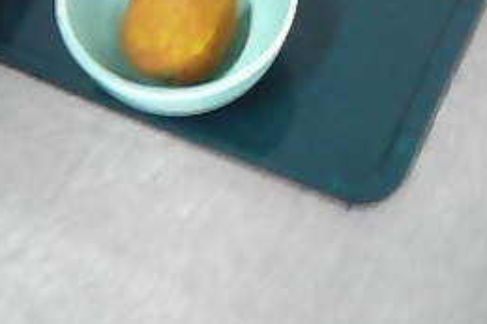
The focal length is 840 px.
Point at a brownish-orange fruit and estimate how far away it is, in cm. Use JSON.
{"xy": [178, 21], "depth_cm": 42.6}
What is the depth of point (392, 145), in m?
0.44
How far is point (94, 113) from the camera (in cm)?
46.8
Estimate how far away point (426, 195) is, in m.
0.44
